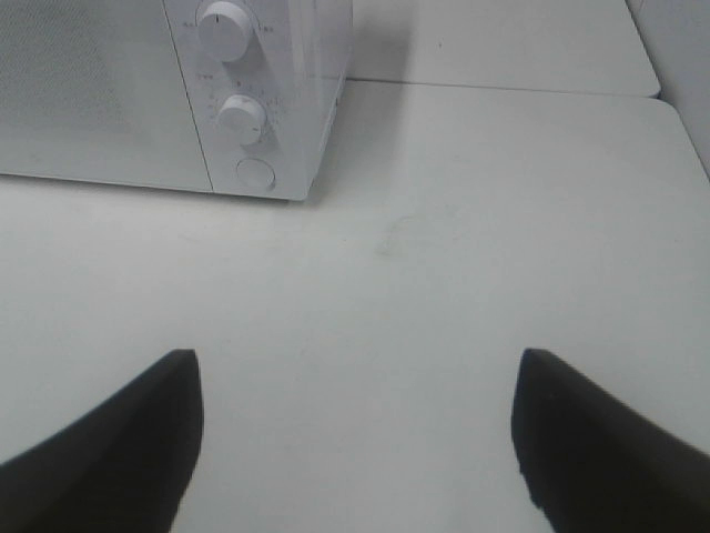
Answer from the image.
**Question:** how far ahead along the gripper direction is the microwave near (166,90)
**Answer:** 378 millimeters

**Question:** What is the lateral distance, with direction, from the gripper tips to the microwave near (166,90)?
**Answer:** left: 148 millimeters

